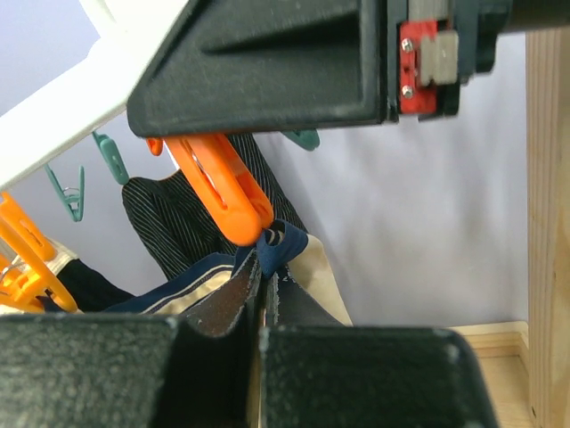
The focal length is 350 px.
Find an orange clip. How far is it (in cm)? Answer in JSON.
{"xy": [236, 202], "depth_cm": 11.4}
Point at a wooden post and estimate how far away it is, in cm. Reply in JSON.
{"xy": [547, 46], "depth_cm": 19.9}
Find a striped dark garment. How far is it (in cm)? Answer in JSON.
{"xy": [169, 218], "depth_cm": 42.6}
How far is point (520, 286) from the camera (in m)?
0.424
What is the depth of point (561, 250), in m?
0.240
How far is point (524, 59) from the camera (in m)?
0.318
